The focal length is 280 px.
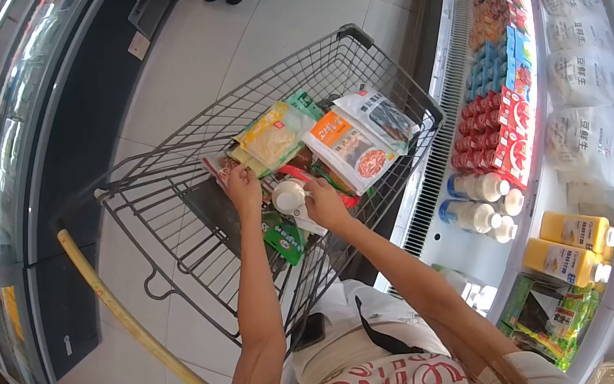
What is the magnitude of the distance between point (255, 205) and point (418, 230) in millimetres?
618

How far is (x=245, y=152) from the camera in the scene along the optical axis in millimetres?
737

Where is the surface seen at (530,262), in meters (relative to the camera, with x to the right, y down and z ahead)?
(0.554, 0.171, 0.501)

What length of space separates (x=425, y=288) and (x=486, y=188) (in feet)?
1.465

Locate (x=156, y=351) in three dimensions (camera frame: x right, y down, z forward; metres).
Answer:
(-0.266, 0.274, 0.368)

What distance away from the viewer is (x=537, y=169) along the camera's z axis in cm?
54.7

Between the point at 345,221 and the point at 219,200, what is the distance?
1.182 feet

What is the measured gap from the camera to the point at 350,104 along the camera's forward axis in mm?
752

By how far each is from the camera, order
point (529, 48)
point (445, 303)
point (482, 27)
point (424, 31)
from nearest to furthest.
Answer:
point (445, 303) → point (529, 48) → point (482, 27) → point (424, 31)

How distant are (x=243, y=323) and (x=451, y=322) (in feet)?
1.034

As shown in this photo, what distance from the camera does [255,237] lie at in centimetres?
48.6

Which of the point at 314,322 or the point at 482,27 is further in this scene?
the point at 482,27

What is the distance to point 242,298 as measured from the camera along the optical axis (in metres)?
0.429

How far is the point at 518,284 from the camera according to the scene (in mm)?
521

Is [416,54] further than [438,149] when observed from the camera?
Yes

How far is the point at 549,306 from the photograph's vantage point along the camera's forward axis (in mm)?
408

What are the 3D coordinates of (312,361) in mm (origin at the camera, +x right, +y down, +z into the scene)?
(8, 308, 434)

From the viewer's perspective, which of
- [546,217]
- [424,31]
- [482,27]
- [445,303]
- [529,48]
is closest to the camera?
[445,303]

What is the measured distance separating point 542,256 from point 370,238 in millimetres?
464

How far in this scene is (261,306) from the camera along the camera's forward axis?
0.412 metres

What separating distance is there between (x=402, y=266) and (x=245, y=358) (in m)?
0.267

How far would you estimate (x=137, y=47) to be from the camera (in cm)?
111.8

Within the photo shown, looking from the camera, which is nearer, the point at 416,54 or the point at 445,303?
the point at 445,303
